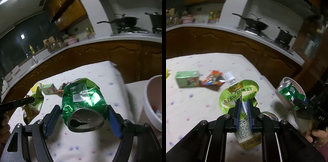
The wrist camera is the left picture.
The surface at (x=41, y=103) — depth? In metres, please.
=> 0.194m
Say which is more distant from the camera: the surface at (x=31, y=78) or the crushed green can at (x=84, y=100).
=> the surface at (x=31, y=78)
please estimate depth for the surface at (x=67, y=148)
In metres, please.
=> 0.143m
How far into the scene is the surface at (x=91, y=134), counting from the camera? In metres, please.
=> 0.159m
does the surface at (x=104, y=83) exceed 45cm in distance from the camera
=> nope
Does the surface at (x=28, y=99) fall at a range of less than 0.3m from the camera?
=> yep
